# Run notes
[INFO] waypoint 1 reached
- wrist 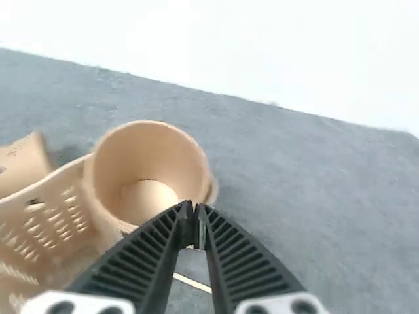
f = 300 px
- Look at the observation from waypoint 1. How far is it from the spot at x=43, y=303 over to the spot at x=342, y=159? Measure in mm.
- around 482 mm
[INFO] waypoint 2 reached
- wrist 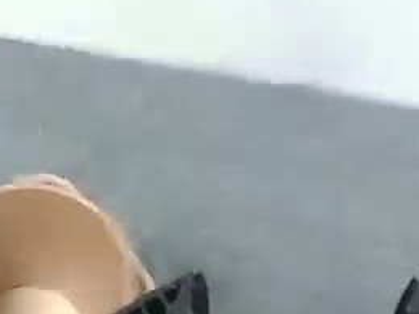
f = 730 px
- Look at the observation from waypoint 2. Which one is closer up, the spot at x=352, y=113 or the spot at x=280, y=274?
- the spot at x=280, y=274
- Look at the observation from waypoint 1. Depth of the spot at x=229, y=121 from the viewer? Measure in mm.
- around 494 mm
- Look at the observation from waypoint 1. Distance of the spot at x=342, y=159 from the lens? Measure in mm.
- around 479 mm
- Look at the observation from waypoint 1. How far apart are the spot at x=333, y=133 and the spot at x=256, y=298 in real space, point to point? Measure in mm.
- around 487 mm
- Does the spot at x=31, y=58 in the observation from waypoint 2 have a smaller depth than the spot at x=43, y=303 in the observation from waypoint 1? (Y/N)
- N
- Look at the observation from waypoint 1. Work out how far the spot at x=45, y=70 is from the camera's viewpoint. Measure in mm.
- around 509 mm
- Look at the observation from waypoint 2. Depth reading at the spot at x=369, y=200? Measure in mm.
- around 503 mm
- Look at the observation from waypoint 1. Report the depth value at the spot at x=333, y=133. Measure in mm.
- around 515 mm
